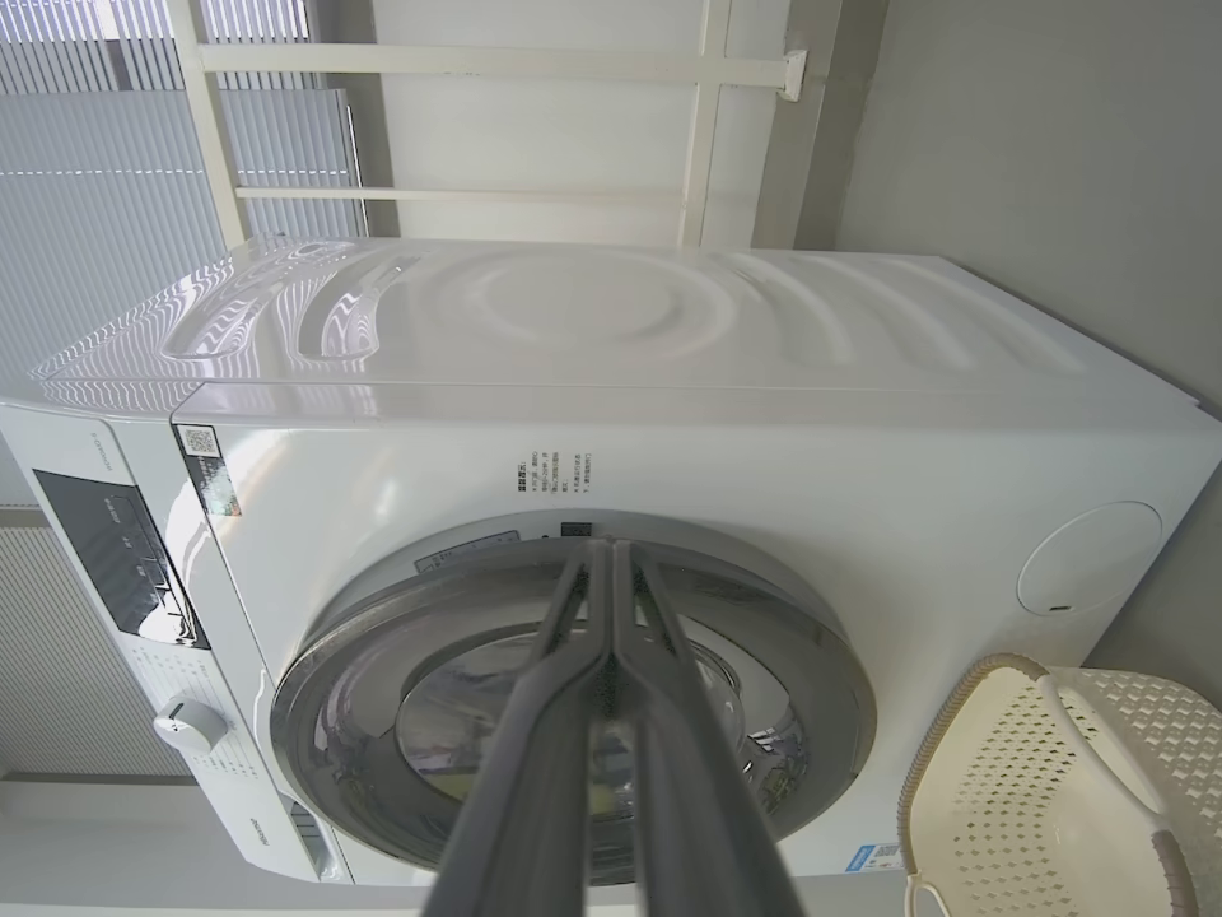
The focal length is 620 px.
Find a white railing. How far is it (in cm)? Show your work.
Position in the image: (703, 68)
Endpoints: (194, 124), (716, 124)
Size in the image = 716 − 194 = 522 px
True size ≈ 78.9 cm
Depth = focal length × true size / size in the image = 620 × 78.9 / 522 = 93.7 cm
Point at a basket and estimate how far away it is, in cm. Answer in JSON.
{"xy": [1059, 823], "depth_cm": 54.1}
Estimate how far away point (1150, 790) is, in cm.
32.6
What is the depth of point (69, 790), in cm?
172.2
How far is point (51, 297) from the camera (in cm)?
111.6
